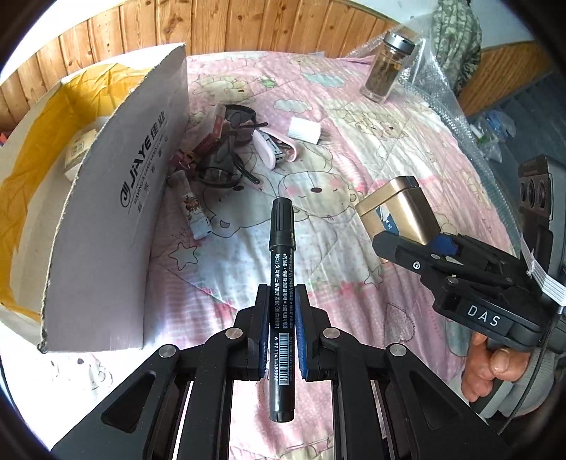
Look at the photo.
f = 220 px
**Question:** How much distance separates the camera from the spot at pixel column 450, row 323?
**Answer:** 19.6 cm

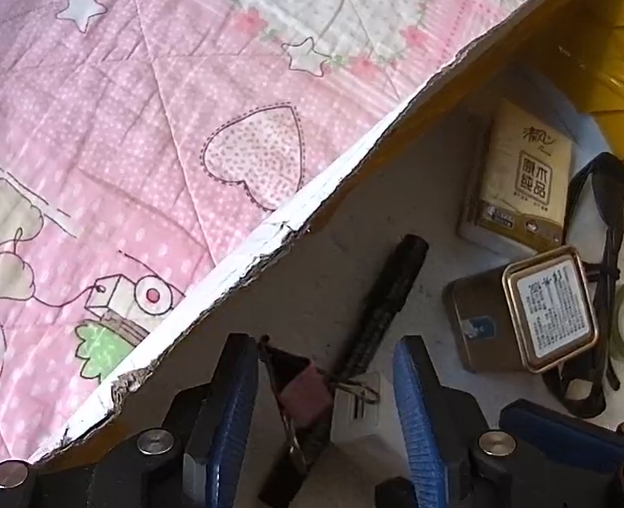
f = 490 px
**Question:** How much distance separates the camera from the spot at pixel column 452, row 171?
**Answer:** 24.2 cm

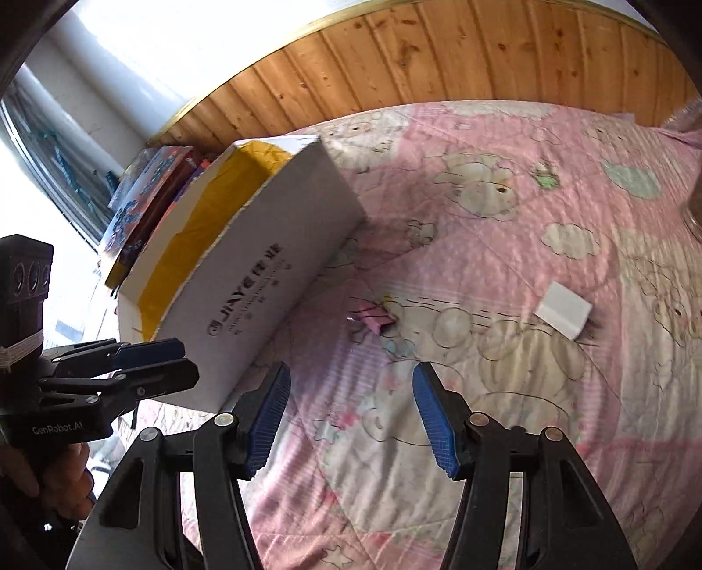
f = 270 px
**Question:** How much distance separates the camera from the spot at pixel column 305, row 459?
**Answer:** 20.8 cm

